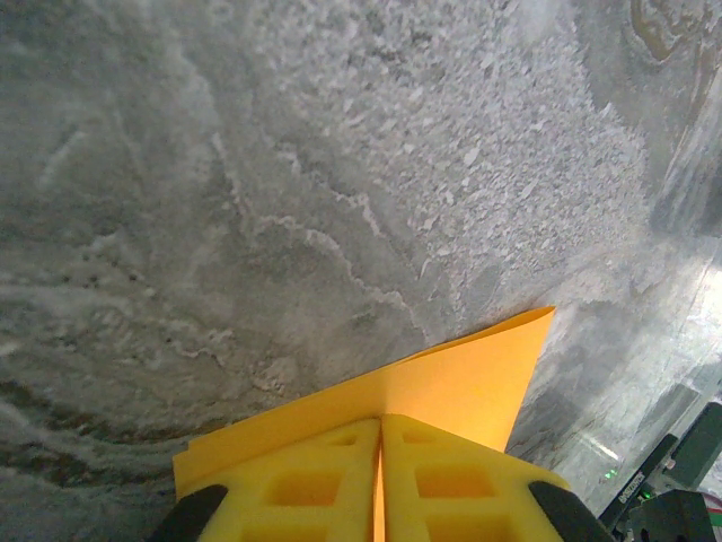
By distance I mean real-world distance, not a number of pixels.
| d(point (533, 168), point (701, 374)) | 0.463 m |
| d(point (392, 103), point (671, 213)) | 0.151 m |
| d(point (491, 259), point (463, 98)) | 0.037 m |
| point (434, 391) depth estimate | 0.099 m |
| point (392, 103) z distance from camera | 0.061 m |
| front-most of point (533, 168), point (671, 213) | point (533, 168) |
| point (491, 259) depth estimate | 0.095 m |
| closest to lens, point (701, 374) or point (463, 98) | point (463, 98) |
